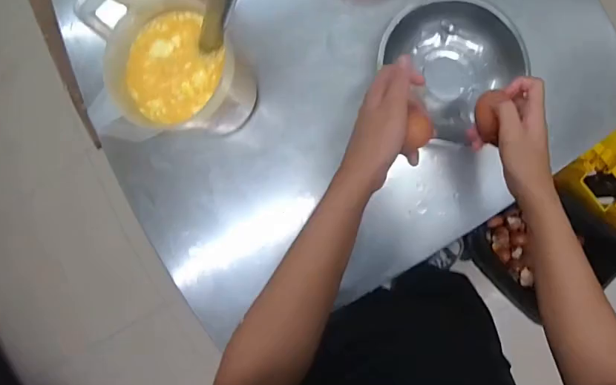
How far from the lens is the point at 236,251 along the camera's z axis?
0.627m

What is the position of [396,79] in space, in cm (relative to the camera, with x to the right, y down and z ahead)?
(8.5, -11.1, 43.4)

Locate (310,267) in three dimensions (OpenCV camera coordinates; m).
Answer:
(0.001, 0.067, 0.409)

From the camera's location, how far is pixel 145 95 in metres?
0.443

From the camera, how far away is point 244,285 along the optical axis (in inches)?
24.85

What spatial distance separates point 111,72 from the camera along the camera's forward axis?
1.374 feet

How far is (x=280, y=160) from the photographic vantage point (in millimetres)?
618

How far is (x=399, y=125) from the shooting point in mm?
426

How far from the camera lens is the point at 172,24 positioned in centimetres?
43.8

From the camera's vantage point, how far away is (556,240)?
1.349 ft

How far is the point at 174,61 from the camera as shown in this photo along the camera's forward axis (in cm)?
44.1

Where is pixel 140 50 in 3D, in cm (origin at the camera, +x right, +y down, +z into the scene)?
(-18.0, -13.7, 43.8)
